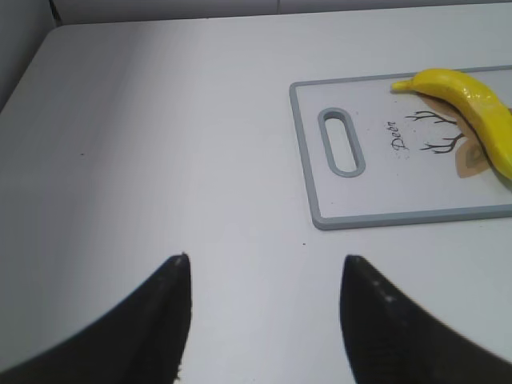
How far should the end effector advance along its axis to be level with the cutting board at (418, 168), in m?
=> Still 0.305 m.
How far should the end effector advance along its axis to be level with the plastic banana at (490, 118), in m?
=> Still 0.327 m.
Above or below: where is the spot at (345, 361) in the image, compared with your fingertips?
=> The spot at (345, 361) appears below the fingertips in the image.
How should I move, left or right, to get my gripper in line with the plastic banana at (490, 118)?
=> Hmm, right.
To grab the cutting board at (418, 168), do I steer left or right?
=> Right.
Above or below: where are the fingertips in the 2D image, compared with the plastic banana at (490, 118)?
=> The fingertips appear below the plastic banana at (490, 118) in the 2D image.
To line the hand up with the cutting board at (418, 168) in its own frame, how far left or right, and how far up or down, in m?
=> You'd move 0.170 m right and 0.065 m down.
